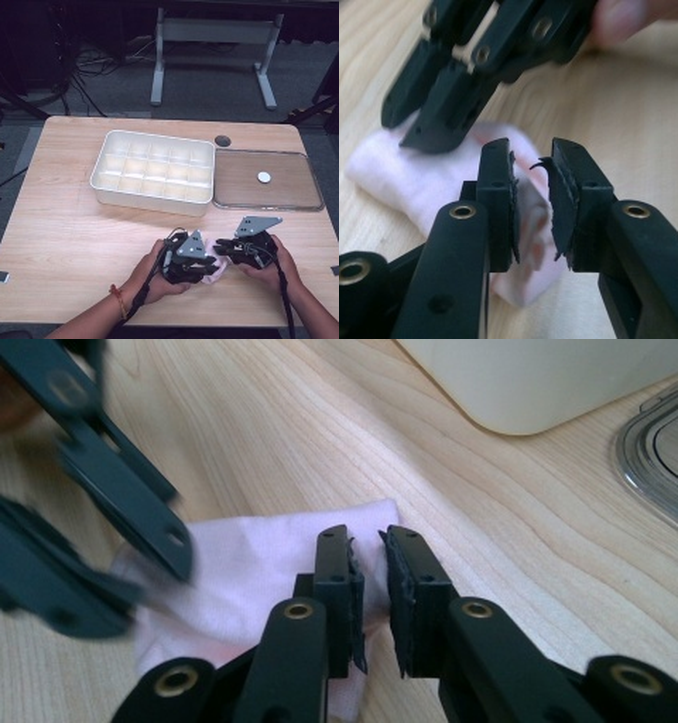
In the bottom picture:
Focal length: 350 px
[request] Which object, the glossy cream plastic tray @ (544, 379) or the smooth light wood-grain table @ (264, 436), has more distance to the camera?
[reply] smooth light wood-grain table
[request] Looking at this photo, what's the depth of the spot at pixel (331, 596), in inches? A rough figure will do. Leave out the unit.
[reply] 3
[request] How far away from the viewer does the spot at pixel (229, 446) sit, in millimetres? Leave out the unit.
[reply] 166
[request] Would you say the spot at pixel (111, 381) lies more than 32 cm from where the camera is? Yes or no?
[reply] No
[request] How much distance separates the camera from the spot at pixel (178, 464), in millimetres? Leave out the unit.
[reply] 163
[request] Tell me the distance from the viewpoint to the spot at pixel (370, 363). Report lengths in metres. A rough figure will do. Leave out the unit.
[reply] 0.19
